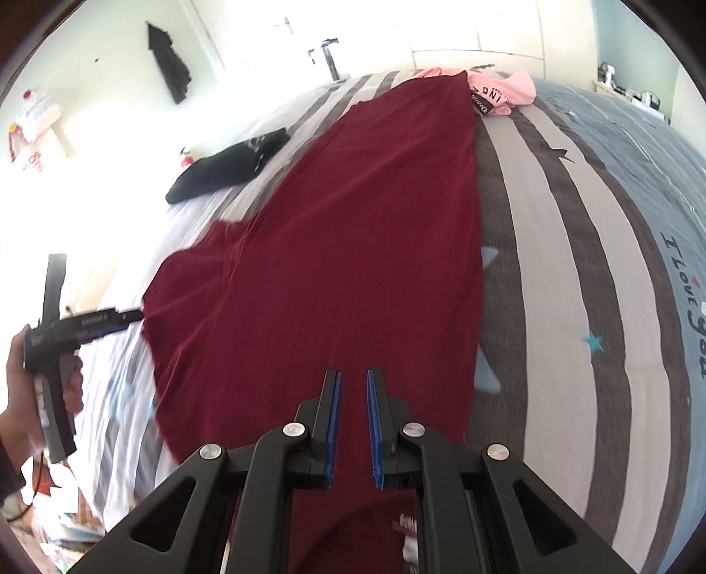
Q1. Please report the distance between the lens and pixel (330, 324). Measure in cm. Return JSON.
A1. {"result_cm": 21.2}

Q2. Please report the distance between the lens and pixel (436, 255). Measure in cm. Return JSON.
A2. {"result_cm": 22.1}

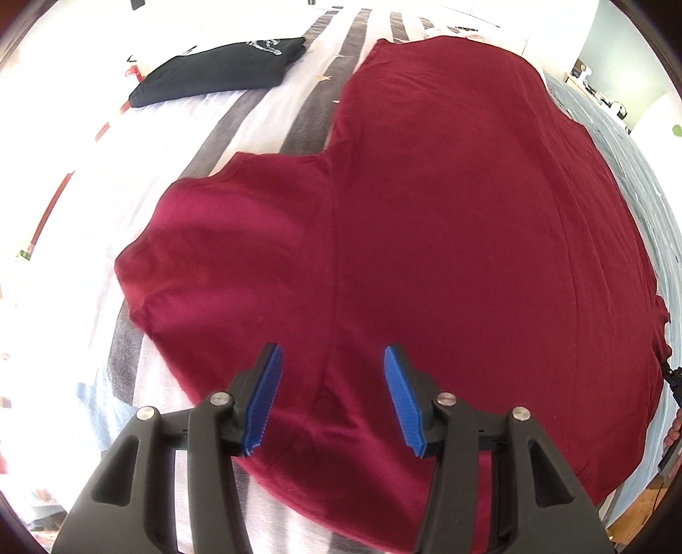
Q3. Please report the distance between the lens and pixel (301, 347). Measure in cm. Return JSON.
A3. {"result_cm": 16.2}

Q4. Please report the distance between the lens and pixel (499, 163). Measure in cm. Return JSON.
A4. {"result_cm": 23.7}

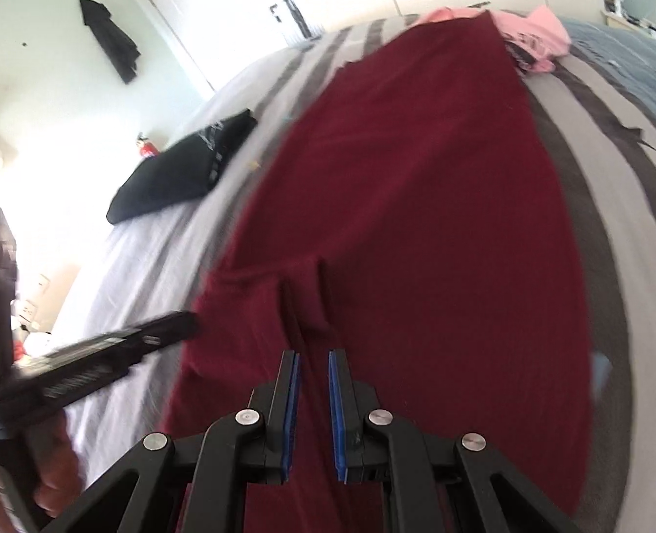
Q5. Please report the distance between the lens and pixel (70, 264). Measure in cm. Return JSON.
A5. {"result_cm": 119.9}

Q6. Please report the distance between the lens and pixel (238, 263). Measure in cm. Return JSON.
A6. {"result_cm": 22.3}

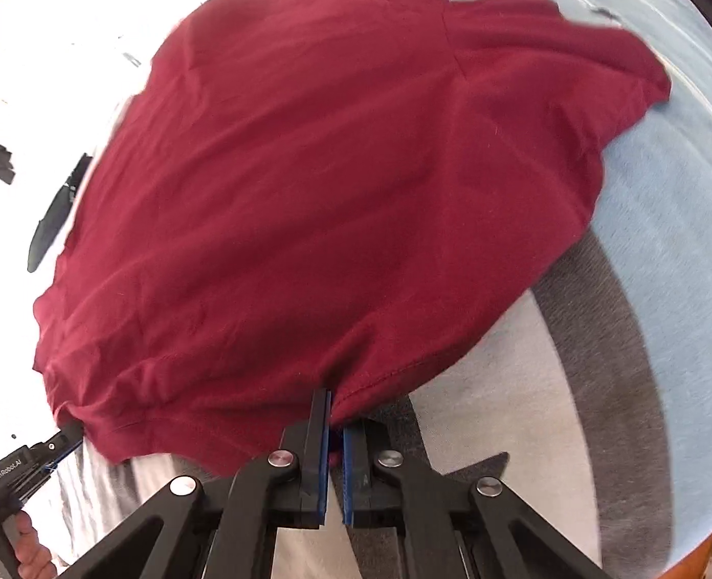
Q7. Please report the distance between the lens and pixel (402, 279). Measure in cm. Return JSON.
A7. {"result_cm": 10.8}

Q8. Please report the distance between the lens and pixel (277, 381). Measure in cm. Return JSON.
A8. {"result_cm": 11.0}

